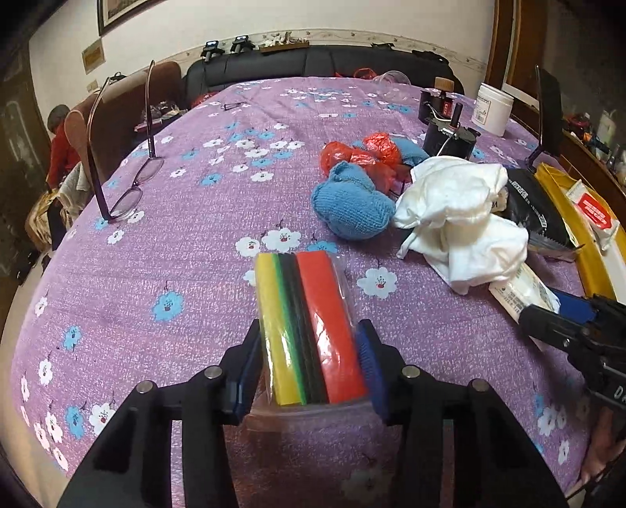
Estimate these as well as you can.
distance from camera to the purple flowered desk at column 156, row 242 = 167 mm
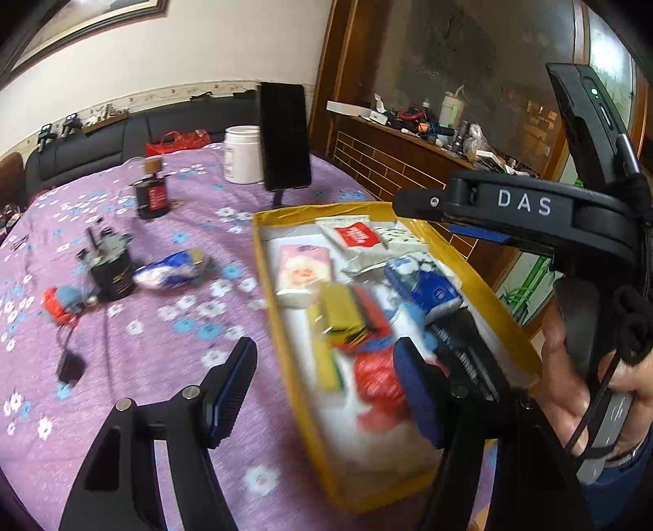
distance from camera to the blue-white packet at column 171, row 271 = 218 mm
